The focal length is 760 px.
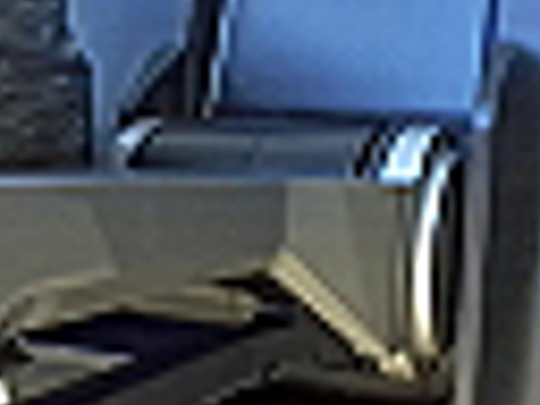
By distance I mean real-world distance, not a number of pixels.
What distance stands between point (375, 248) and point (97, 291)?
0.144 metres

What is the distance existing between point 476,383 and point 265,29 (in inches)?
10.41

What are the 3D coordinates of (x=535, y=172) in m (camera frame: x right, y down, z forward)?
(0.131, -0.015, 0.366)

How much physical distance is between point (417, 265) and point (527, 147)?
0.097 metres

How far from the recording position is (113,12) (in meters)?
0.517

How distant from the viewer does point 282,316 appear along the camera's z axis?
28.5 cm

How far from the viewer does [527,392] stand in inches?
14.08

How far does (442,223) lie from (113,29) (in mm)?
280

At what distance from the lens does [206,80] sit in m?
0.506

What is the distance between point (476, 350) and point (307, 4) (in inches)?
9.77

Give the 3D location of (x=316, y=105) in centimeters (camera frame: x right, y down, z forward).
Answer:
(2.9, -5.9, 47.2)

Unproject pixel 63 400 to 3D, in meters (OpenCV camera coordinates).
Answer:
(-0.053, 0.052, 0.204)

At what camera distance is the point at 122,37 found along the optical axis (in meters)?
0.512

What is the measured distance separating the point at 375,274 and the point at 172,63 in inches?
9.51

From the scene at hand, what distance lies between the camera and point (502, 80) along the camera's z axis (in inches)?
14.67

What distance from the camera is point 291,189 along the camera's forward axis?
0.269 meters

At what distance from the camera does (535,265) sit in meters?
0.361

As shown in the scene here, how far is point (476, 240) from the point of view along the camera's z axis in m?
0.352
